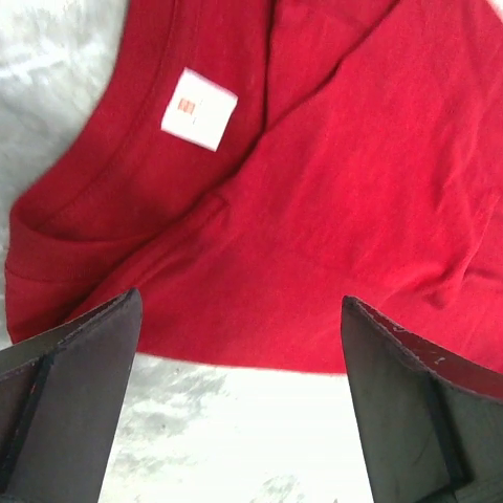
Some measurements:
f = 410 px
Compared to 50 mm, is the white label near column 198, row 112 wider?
No.

